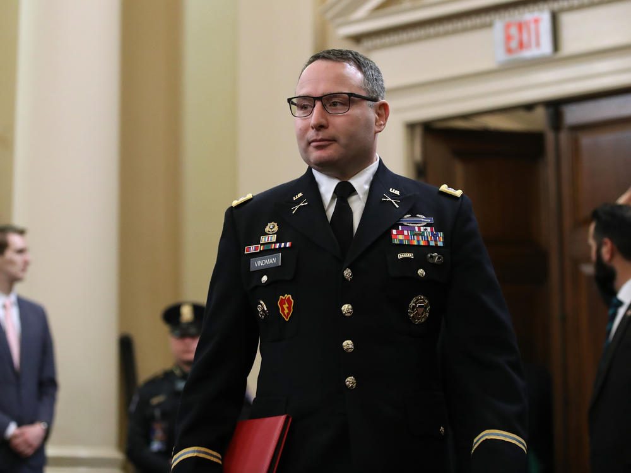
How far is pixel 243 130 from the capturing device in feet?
38.0

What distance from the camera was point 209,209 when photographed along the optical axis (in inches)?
505

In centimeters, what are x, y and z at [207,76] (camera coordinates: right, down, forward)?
(-78, -115, 1292)

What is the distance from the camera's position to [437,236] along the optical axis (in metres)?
3.81

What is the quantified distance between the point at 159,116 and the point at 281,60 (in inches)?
76.0

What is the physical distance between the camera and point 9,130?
12398 mm

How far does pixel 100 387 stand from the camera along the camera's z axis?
449 inches

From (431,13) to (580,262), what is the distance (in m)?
1.66

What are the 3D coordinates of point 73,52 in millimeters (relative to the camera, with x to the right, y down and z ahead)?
(-1589, -1208, 11844)

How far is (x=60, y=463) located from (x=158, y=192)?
274 centimetres

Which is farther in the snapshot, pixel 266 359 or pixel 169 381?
pixel 169 381

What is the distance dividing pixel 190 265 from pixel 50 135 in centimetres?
175

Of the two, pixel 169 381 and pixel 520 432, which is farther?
pixel 169 381

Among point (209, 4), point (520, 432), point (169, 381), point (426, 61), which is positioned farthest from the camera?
point (209, 4)

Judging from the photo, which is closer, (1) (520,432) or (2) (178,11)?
(1) (520,432)

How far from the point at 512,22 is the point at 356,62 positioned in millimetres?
6036

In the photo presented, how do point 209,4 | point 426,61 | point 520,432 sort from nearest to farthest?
point 520,432, point 426,61, point 209,4

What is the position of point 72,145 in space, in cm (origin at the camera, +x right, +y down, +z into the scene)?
(-157, -59, 1166)

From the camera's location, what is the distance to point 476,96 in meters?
10.2

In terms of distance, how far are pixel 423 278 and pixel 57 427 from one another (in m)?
7.71

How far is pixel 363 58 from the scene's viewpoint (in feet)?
12.9

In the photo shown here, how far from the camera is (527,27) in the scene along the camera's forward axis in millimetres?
9648

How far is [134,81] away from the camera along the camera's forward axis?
13.1m
